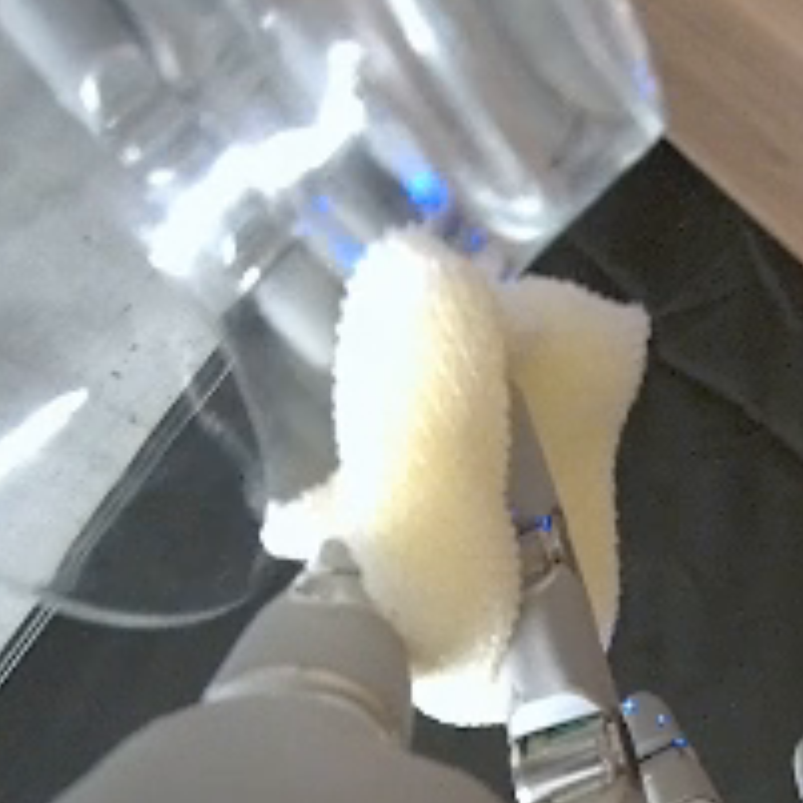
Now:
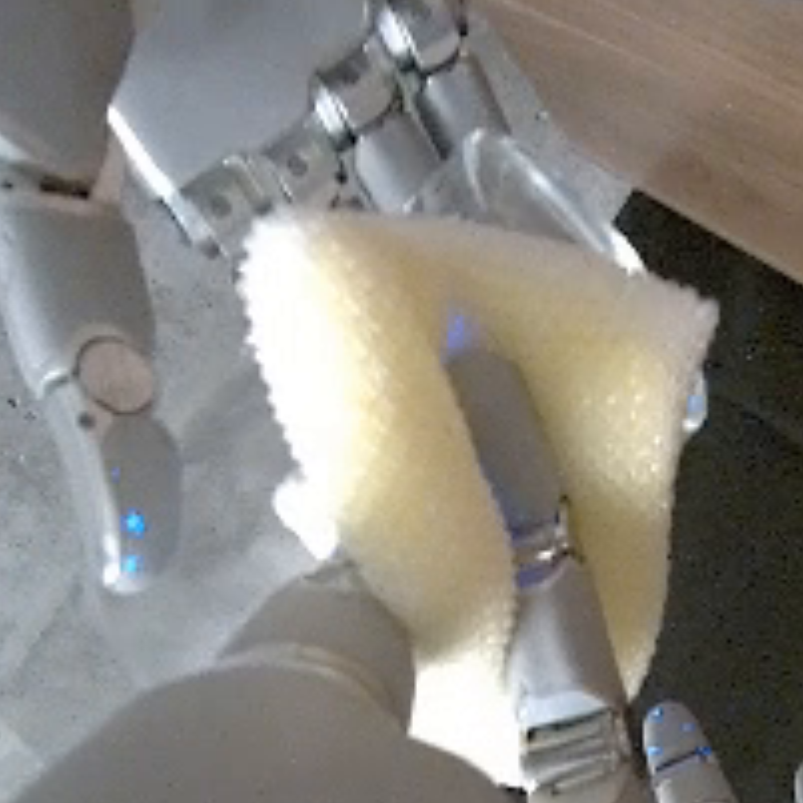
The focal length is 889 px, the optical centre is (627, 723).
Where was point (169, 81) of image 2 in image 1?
out of view
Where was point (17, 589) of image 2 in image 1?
out of view
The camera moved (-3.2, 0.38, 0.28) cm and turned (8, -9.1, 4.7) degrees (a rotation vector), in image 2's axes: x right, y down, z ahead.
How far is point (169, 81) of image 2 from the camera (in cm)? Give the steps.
In image 1: out of view, so can't triangulate
Depth ≈ 18.3 cm
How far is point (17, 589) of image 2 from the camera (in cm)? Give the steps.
In image 1: out of view, so can't triangulate
Depth ≈ 78.5 cm
